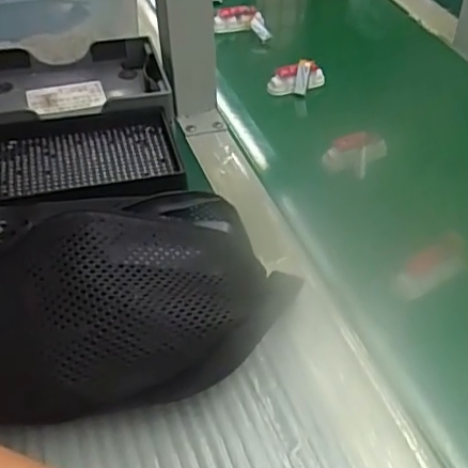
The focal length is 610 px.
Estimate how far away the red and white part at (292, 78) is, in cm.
62.1
